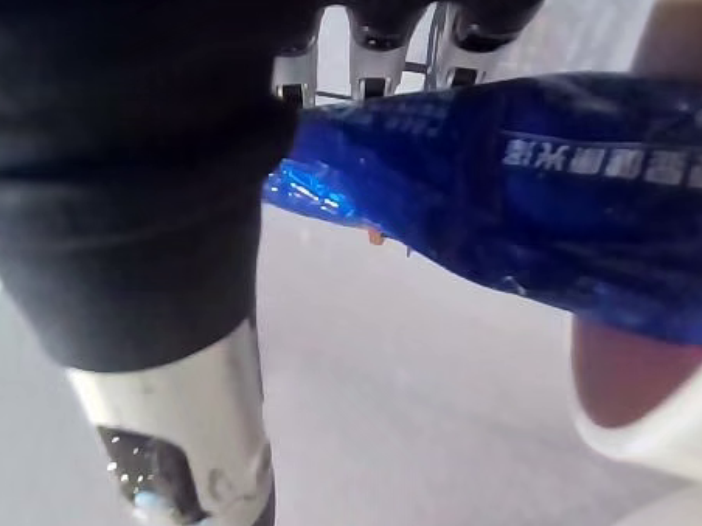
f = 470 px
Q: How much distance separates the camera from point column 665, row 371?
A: 7.7 cm
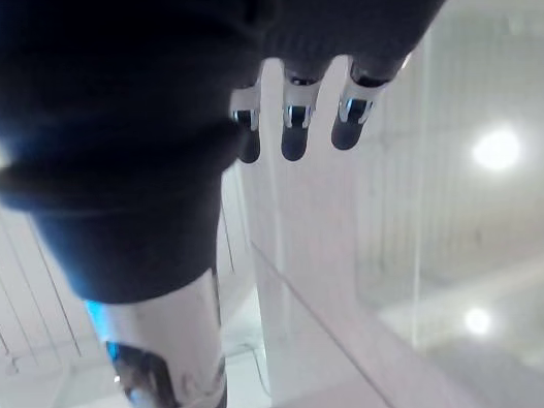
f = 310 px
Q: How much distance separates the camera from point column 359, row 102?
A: 15.0 cm
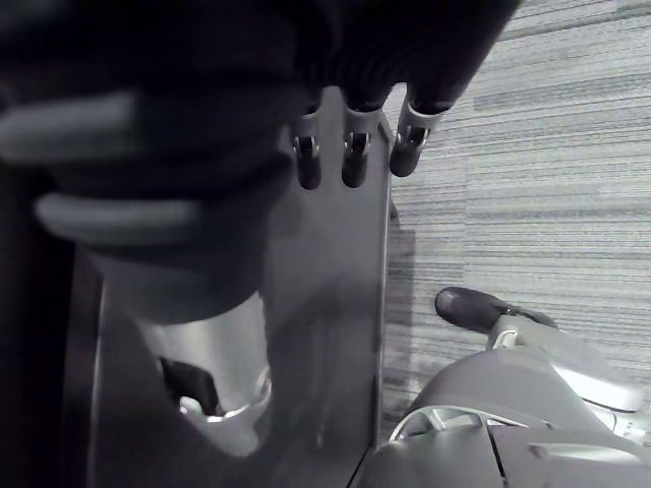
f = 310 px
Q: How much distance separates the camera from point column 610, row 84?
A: 54.7 cm
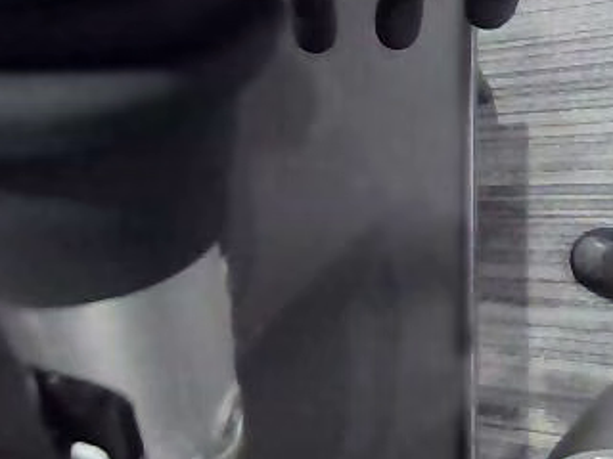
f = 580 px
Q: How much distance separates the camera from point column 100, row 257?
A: 6.4 cm
